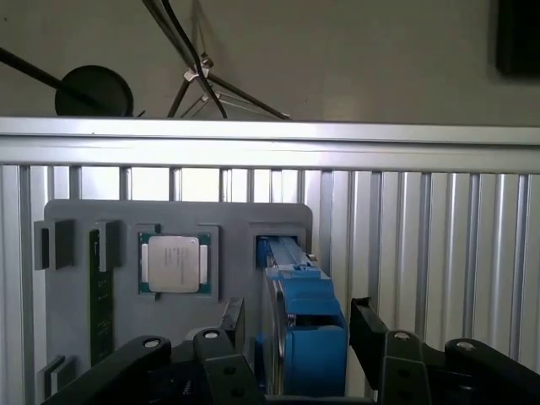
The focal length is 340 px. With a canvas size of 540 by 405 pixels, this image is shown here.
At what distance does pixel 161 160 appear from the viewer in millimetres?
268

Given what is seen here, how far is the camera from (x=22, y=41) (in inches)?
42.38

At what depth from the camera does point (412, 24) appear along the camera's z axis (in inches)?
44.18

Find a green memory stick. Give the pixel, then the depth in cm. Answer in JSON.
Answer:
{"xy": [99, 295], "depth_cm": 24.0}

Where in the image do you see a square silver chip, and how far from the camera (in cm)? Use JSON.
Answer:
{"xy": [175, 264], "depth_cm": 25.1}

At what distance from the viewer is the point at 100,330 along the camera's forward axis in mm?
243

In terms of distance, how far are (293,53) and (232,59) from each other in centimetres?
20.1

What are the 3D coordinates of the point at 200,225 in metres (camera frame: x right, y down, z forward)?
(-0.054, 0.014, 0.260)

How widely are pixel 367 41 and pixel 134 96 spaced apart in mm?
791

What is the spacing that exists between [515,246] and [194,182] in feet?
0.895

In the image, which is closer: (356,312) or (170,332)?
(356,312)

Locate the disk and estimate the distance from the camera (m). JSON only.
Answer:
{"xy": [303, 291], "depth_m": 0.132}

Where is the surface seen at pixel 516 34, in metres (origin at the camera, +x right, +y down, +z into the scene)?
(0.803, -0.563, 1.076)

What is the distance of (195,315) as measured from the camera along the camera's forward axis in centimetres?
25.5

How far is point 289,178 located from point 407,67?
1049 mm

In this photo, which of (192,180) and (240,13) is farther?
(240,13)

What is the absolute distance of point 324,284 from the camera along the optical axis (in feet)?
0.444

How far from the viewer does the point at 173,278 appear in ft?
0.822

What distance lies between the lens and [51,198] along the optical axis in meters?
0.263
